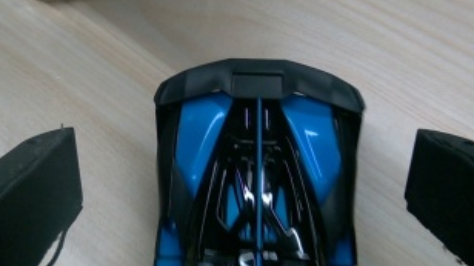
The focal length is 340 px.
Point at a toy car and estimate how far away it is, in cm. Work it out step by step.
Position in the image: (259, 119)
Edge pixels: (159, 178), (354, 182)
Size in pixels = sqrt((354 - 159)**2 + (182 - 178)**2) = 195 px
Physical size ~ 5.8 cm
Distance = focal length * physical size / size in pixels = 340 * 5.8 / 195 = 10.1 cm
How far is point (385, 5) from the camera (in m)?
0.161
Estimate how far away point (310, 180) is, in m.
0.099
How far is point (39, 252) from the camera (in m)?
0.067
